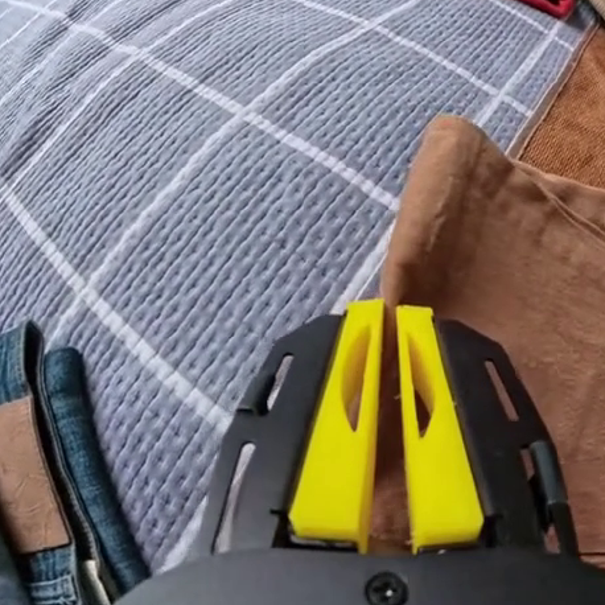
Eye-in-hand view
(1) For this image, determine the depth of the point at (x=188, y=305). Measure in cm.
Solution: 56.9 centimetres
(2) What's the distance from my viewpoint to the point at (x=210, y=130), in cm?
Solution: 66.8 centimetres
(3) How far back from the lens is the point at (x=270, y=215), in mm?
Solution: 600 millimetres
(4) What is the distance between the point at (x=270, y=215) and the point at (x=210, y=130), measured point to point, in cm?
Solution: 23.5 centimetres
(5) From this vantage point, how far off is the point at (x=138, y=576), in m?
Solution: 0.431 metres
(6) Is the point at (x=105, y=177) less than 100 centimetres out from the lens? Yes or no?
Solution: yes
